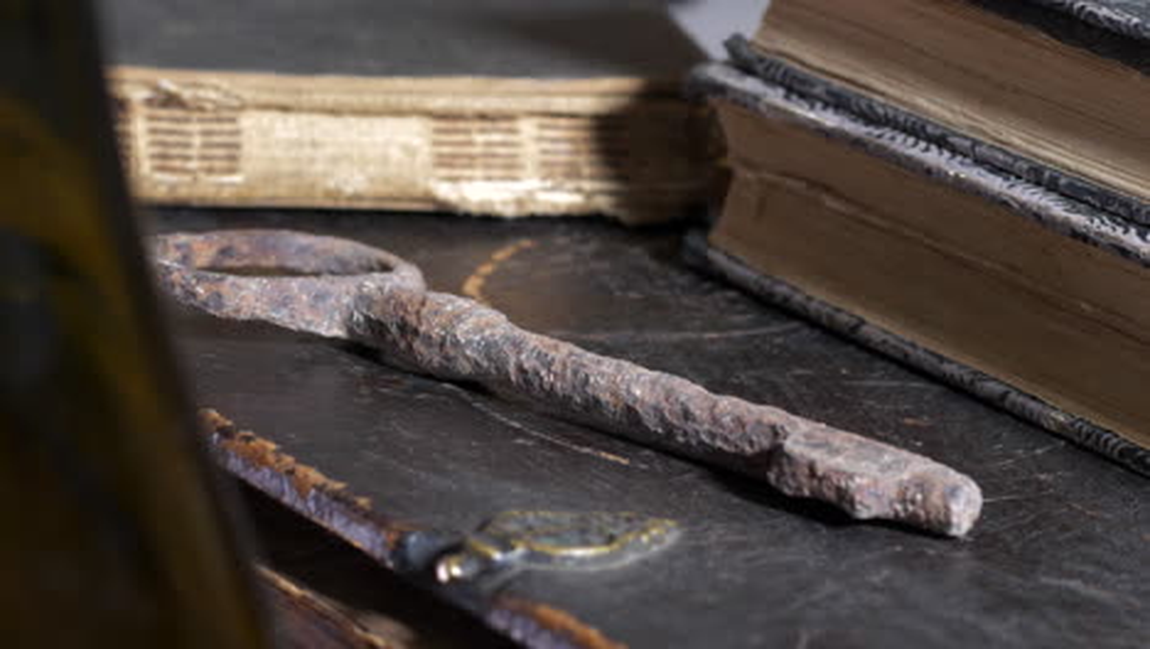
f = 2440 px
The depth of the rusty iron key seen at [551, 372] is 35.2 cm.
